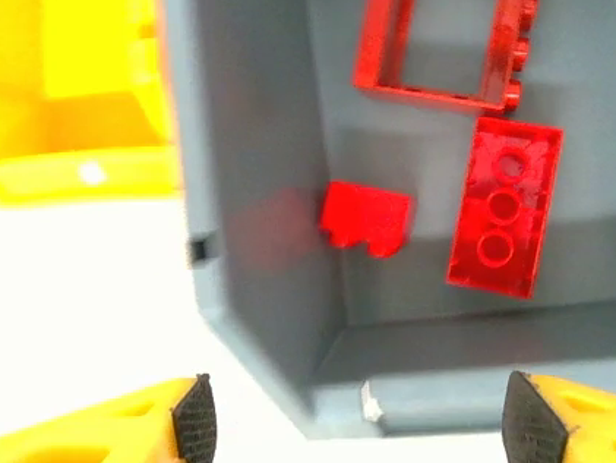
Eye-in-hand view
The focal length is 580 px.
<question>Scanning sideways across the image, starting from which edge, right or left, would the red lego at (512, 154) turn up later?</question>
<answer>Left.</answer>
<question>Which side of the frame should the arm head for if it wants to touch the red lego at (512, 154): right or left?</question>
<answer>Right.</answer>
